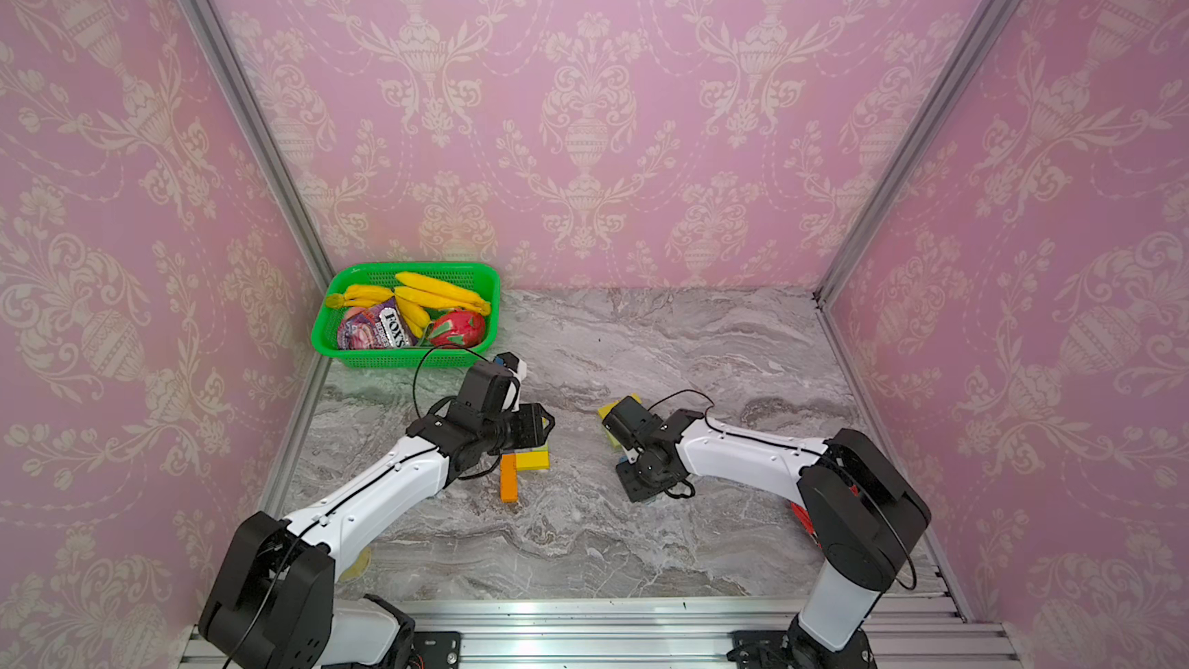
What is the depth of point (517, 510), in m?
0.90
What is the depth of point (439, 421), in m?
0.64
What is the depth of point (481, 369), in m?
0.67
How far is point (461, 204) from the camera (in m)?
1.07
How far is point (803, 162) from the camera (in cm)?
99.1
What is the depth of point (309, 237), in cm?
109.9
